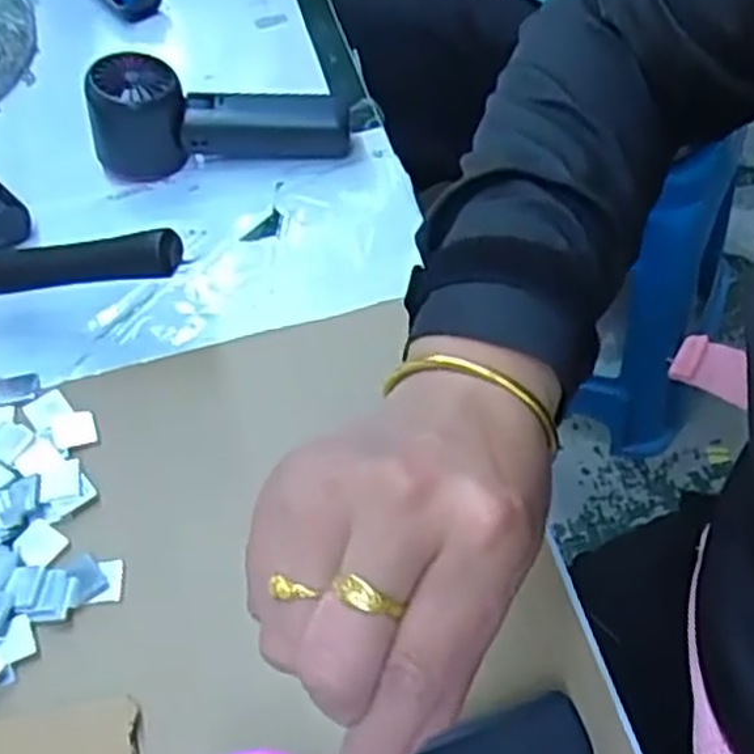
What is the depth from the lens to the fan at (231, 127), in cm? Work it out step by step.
Edge pixels: (94, 145), (348, 111)
Physical size across the line of sight: about 15.8 cm
Size in pixels = sqrt((348 - 94)^2 + (145 - 111)^2) = 256 px
Focal length: about 870 px
Distance = focal length * physical size / size in pixels = 870 * 15.8 / 256 = 53.7 cm
